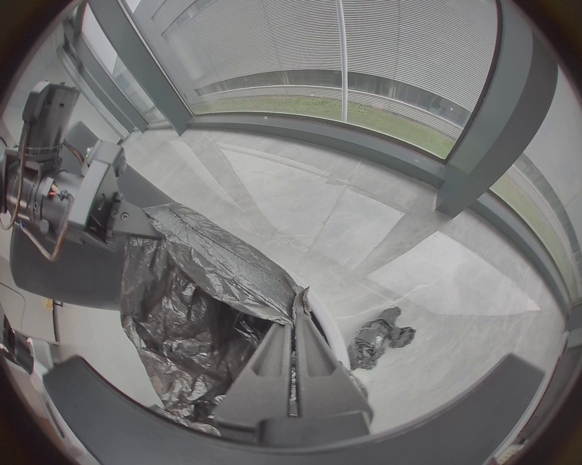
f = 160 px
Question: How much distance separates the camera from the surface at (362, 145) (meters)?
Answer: 0.431 meters or so.

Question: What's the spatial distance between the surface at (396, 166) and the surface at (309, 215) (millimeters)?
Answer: About 324 millimeters apart.

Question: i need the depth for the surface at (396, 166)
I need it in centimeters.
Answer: Depth: 41.0 centimeters.

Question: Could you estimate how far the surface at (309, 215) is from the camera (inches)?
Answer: Maybe 16.7 inches.

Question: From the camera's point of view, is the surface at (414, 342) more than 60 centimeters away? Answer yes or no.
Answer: no

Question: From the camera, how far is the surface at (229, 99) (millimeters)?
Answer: The camera is 583 millimeters from the surface at (229, 99).

